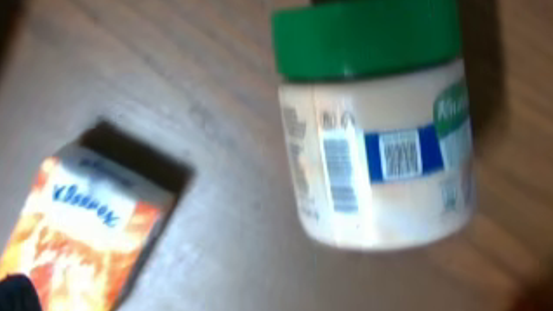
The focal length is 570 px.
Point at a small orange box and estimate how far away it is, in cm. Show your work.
Position in the image: (94, 209)
Edges: (22, 212), (130, 271)
Span in the image = √((130 - 22)² + (271 - 212)²) = 123 px
Actual span ≈ 5.1 cm
Depth = focal length × actual span / span in the image = 570 × 5.1 / 123 = 23.6 cm
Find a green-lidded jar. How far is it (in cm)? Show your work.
Position in the image: (369, 49)
Edges: (286, 133), (469, 112)
Span in the image = √((469 - 286)² + (133 - 112)²) = 184 px
Actual span ≈ 6.3 cm
Depth = focal length × actual span / span in the image = 570 × 6.3 / 184 = 19.5 cm
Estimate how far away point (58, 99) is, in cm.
25.2
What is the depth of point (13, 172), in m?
0.260
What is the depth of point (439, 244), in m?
0.254
